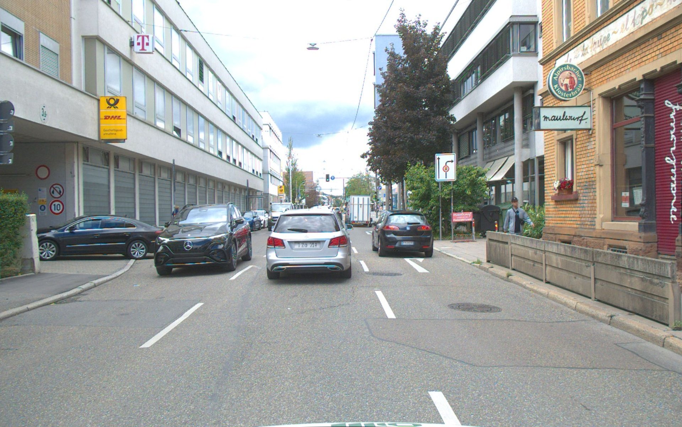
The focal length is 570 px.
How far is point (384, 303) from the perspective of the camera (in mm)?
9264

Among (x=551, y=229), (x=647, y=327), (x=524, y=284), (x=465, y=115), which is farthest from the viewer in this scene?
(x=465, y=115)

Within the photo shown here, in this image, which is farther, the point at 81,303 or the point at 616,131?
the point at 616,131

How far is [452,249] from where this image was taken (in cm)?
2061

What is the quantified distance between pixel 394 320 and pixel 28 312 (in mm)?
6245

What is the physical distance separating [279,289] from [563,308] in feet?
16.8

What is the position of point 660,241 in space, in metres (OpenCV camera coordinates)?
(5.86, 0.55, 10.71)

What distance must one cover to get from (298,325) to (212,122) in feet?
128

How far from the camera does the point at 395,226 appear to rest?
58.2ft

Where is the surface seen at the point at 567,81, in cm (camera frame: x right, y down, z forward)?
(494, -274, 1284)

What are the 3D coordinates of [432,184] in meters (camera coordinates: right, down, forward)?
(3.90, -1.10, 25.92)

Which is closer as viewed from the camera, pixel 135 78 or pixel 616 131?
pixel 616 131

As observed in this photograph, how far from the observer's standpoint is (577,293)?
9750 millimetres

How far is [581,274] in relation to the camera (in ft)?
31.9

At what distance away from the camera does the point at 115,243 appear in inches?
744

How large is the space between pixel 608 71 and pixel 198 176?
35.3m

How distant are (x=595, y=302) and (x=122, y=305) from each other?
7873 mm

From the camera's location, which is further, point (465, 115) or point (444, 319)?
point (465, 115)

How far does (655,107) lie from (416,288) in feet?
18.1

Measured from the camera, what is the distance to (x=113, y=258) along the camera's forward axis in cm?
1999

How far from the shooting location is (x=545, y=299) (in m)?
9.96

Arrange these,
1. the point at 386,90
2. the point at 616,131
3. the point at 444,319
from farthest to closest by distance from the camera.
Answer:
1. the point at 386,90
2. the point at 616,131
3. the point at 444,319

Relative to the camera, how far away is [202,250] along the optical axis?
1428 cm
